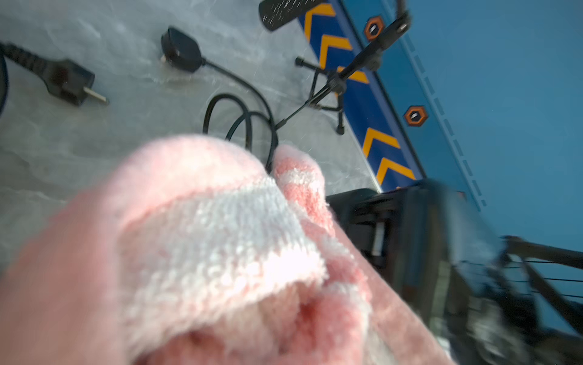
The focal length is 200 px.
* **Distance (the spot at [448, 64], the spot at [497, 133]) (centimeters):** 14.8
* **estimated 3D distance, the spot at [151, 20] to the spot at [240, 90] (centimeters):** 14.3
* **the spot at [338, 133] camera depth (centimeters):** 45.2
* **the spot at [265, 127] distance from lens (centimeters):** 34.7
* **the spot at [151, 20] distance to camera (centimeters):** 28.6
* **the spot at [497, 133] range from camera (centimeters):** 37.2
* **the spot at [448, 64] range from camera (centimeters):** 37.8
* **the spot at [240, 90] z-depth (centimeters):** 33.8
